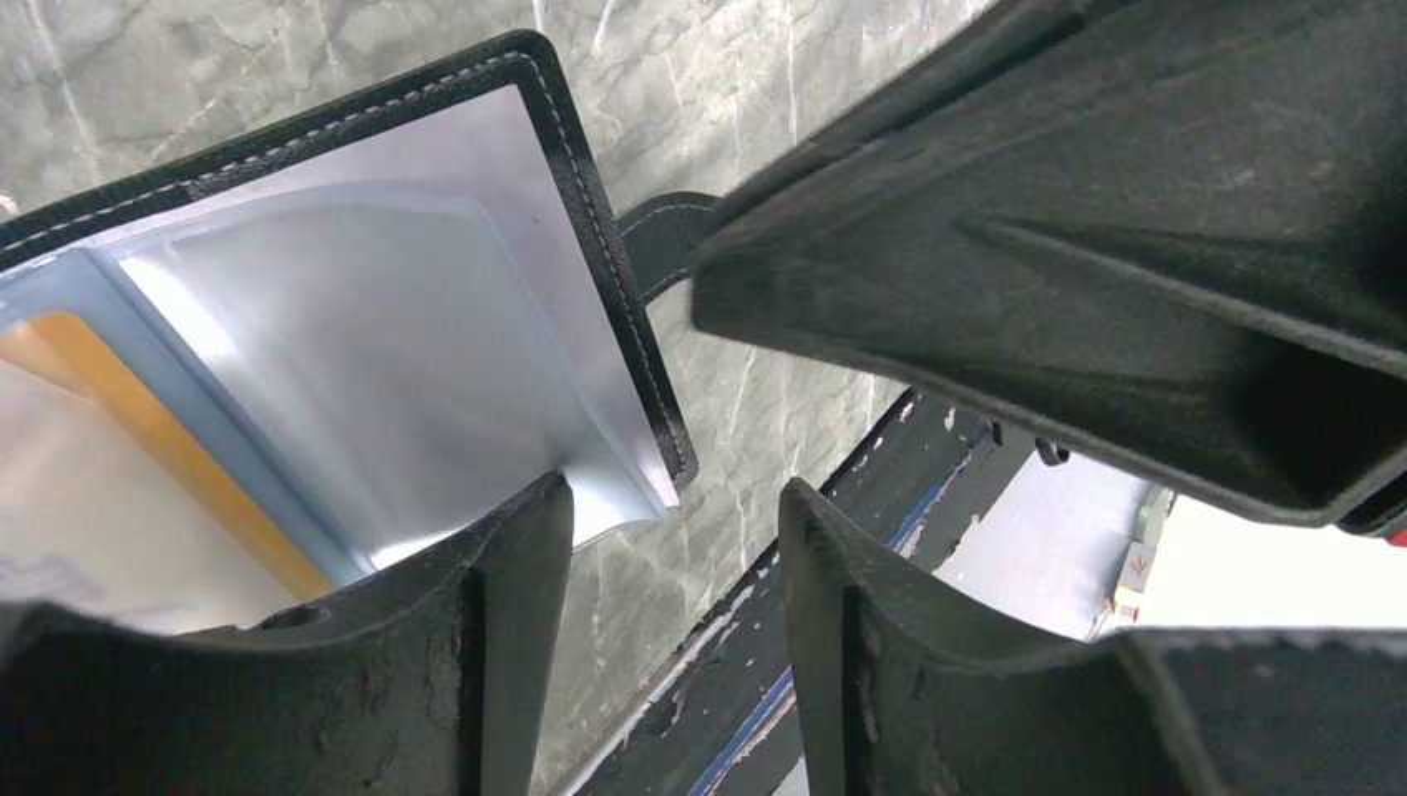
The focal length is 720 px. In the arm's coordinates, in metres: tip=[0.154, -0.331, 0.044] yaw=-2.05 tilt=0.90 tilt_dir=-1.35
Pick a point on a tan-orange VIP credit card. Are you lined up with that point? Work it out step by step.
Tan-orange VIP credit card: at (50, 347)
Spot straight below the gripper: (652, 475)
Error right in the image ≈ -0.088 m
Error up in the image ≈ 0.041 m
Image right, in the arm's axes = (cos(yaw), sin(yaw)) = (cos(-2.05), sin(-2.05)) = (-0.461, -0.887)
Image up, in the arm's axes = (-sin(yaw), cos(yaw)) = (0.887, -0.461)
Move = error right * image right + error up * image up = -0.088 * (-0.461, -0.887) + 0.041 * (0.887, -0.461) = (0.077, 0.059) m
New position = tip + move = (0.154, -0.331) + (0.077, 0.059) = (0.231, -0.272) m
Length of the move = sqrt(0.077^2 + 0.059^2) = 0.097 m
Lined up (within 0.02 m)? 0.097 >= 0.02, so no
